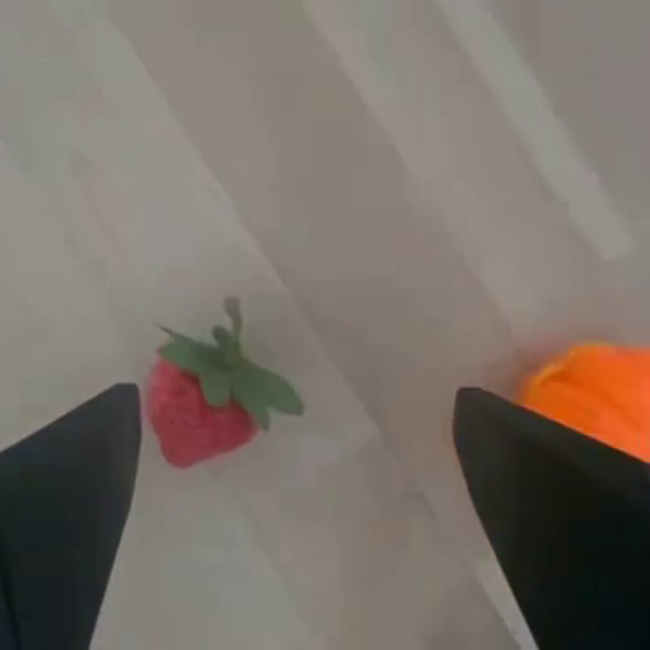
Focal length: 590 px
**After mirroring the image horizontally, which of the two has the larger x coordinate, the orange ball or the small strawberry near 201,407?**
the small strawberry

**Would a sideways shift to the camera's right take the gripper toward or away from the orange ball?**
toward

**The small strawberry near 201,407 should sit in the middle of the final image. Adding canvas is not allowed, only trimming: which side, right or left?**
right

